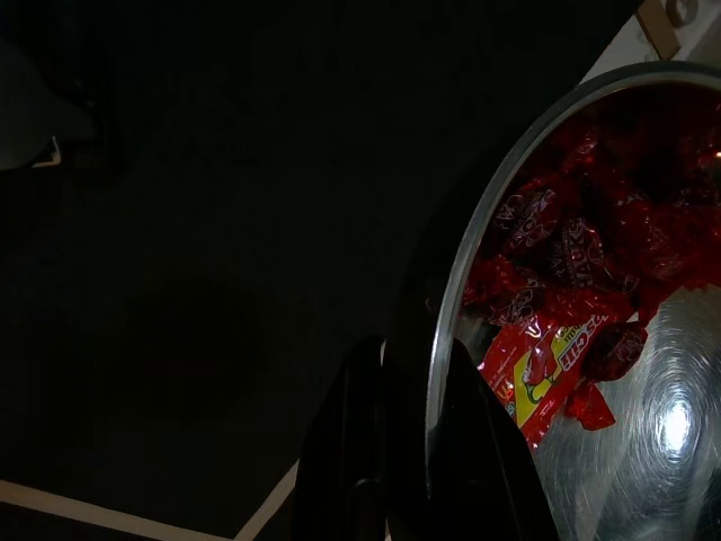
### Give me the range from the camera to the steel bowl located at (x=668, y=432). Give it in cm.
17 centimetres

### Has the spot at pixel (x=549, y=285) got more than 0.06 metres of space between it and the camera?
Yes

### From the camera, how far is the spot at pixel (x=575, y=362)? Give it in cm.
16 centimetres

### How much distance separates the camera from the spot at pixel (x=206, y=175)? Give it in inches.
22 inches

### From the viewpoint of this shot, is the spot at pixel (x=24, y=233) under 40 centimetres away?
No

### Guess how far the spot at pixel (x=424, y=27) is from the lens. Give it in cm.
60 centimetres

